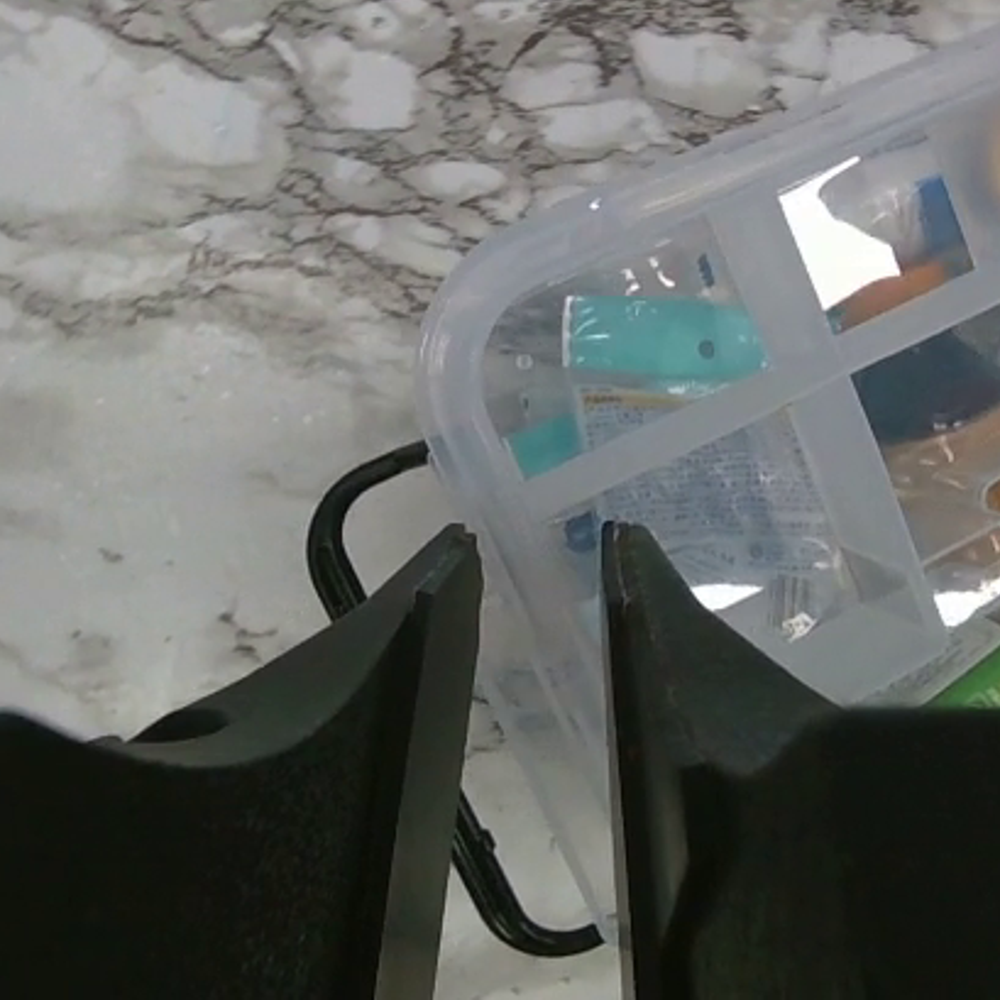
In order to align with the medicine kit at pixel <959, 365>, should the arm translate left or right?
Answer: Right
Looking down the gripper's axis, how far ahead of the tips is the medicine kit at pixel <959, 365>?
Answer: 5.0 centimetres
